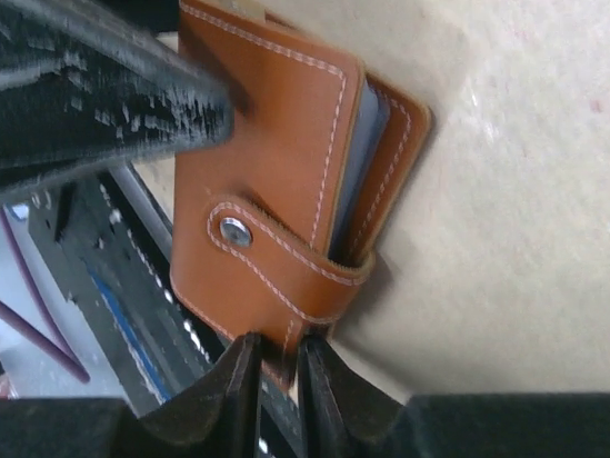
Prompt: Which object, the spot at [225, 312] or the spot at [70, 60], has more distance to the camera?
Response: the spot at [225, 312]

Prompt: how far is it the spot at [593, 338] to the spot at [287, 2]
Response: 110 mm

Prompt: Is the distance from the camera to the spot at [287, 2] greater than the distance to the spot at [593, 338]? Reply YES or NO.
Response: YES

